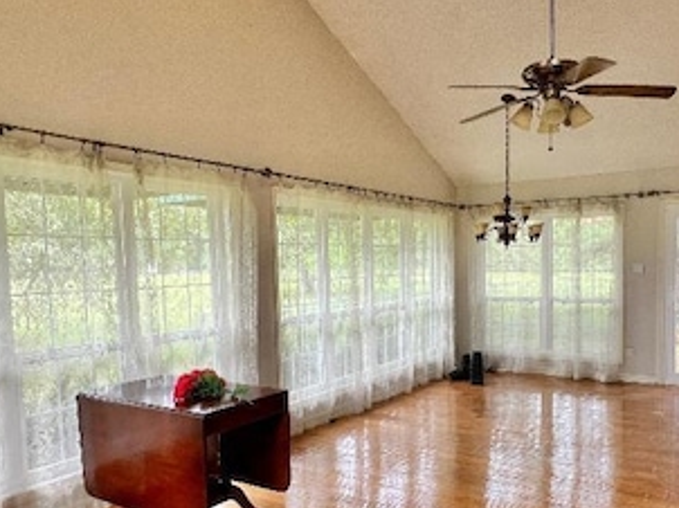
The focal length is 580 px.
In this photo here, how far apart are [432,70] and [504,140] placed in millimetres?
1304

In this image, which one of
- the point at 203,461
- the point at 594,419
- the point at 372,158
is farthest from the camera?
the point at 372,158

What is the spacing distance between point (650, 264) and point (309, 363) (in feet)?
12.6

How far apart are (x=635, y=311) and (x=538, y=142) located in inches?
83.1

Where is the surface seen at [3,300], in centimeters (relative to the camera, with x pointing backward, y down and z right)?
(-289, 24, -158)

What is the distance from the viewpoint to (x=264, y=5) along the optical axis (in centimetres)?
438

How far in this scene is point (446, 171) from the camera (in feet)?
22.5

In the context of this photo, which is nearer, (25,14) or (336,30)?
(25,14)

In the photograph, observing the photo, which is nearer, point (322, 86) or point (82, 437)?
point (82, 437)

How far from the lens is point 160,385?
10.2 feet

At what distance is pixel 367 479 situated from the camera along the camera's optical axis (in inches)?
141

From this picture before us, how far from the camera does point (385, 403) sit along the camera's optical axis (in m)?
5.57

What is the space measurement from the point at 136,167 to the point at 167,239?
0.46m

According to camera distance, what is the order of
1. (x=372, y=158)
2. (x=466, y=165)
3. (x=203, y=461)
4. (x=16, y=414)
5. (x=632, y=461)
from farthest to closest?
(x=466, y=165), (x=372, y=158), (x=632, y=461), (x=16, y=414), (x=203, y=461)

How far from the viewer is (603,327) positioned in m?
6.16

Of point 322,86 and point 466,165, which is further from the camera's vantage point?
point 466,165

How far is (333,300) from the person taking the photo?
16.6 ft

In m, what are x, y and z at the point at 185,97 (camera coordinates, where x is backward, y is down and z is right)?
(-3.88, -0.97, -0.95)

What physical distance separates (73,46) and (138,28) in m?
0.45

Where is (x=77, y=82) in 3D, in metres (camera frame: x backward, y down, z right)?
(-3.32, -0.90, -1.38)

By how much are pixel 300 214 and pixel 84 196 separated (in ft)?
5.97

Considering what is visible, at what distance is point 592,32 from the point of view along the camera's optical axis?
4.23m

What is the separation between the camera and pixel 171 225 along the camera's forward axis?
12.2 ft
